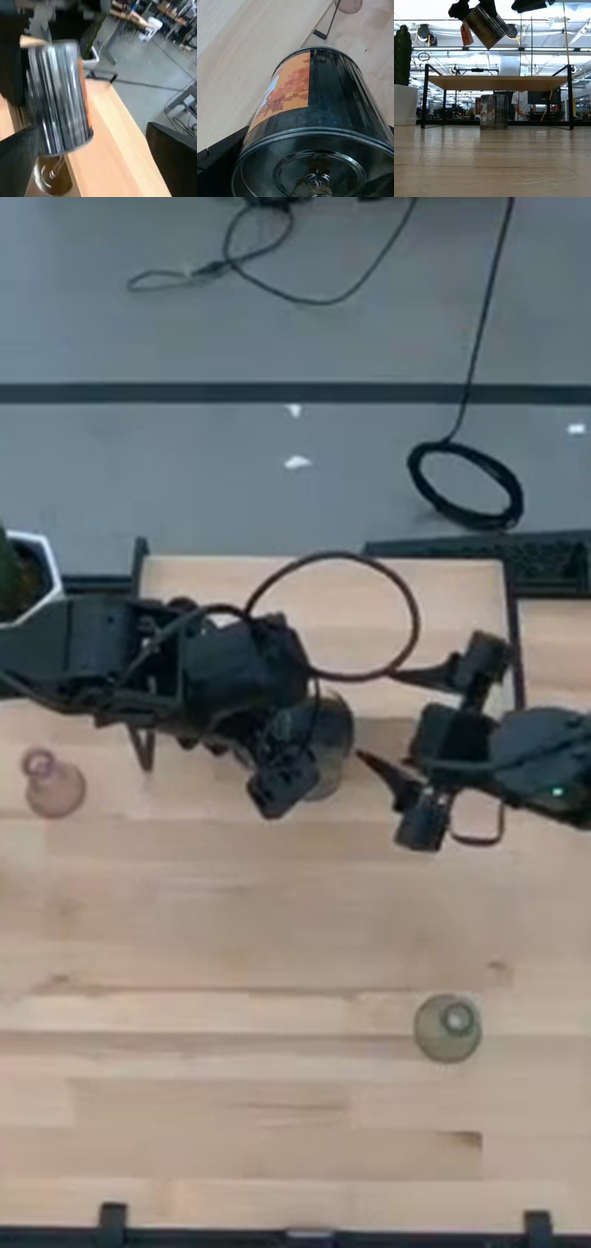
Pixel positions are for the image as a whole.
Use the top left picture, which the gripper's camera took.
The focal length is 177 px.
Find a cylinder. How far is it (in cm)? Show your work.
Location: (58, 98)
Edges: (47, 44), (65, 152)
Apparent size = √((65 - 47)² + (152 - 44)²) = 109 px
Physical size ≈ 8.8 cm
Distance from the camera = focal length · physical size / apparent size = 177 · 8.8 / 109 = 14.3 cm
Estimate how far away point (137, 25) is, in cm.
274.2
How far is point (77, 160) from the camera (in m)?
0.270
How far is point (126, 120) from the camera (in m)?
0.393
